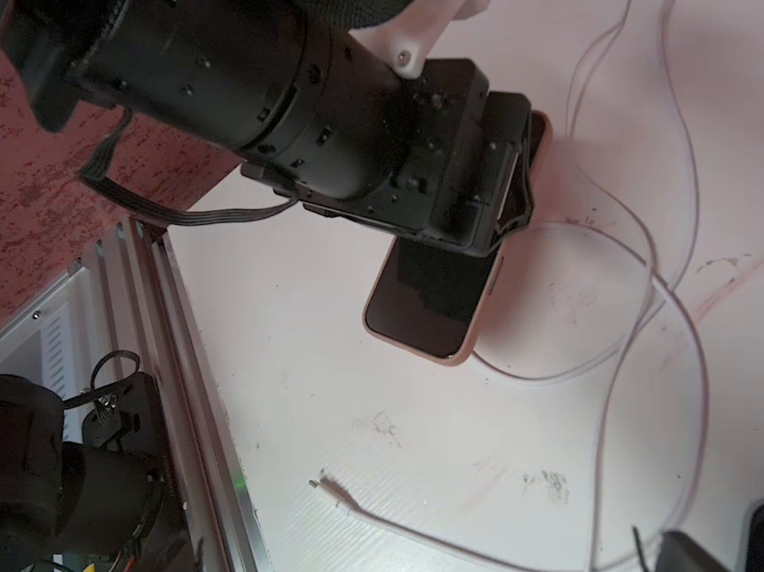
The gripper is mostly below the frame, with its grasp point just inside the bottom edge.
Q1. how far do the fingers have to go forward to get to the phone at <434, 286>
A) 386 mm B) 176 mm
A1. B

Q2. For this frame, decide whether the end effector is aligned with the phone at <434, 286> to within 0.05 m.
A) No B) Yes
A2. B

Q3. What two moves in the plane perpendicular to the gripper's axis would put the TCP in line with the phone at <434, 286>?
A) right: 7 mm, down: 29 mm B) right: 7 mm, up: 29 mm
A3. A

